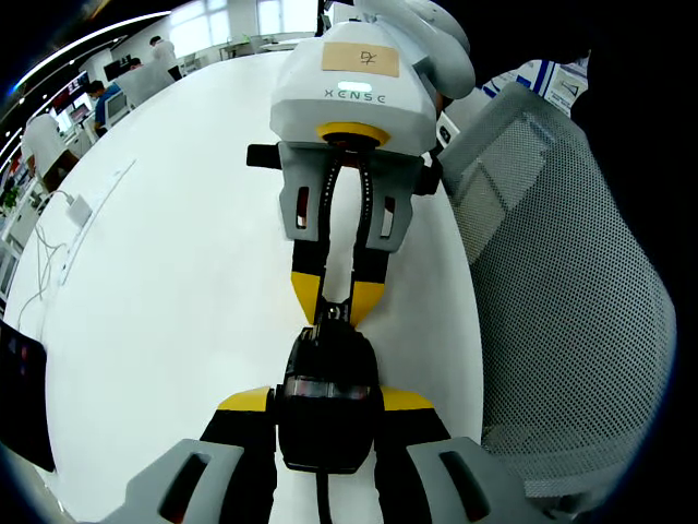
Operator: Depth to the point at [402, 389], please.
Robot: The estimated depth of the point at [402, 389] from the camera is 6 inches.
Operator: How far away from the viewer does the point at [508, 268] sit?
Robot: The point at [508, 268] is at a depth of 8 inches.
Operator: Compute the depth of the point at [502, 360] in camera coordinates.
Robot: The distance from the camera to the point at [502, 360] is 7 inches.
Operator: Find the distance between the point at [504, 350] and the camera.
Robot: Looking through the camera, the point at [504, 350] is about 7 inches away.
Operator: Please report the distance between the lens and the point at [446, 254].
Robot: The point at [446, 254] appears at a camera distance of 9 inches.
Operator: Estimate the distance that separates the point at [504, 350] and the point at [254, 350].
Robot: The distance from the point at [504, 350] to the point at [254, 350] is 9 inches.
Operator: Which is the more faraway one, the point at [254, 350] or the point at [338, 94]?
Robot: For the point at [254, 350] versus the point at [338, 94], the deeper object is the point at [254, 350].
